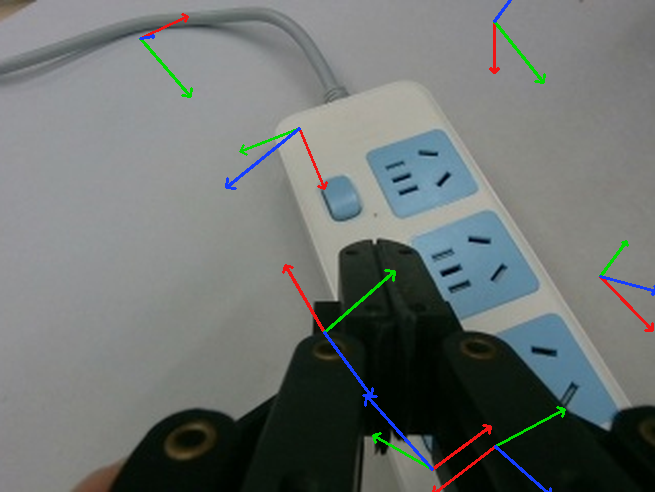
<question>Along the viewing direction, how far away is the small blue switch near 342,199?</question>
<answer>6.7in</answer>
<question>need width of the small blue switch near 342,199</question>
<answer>0.5in</answer>
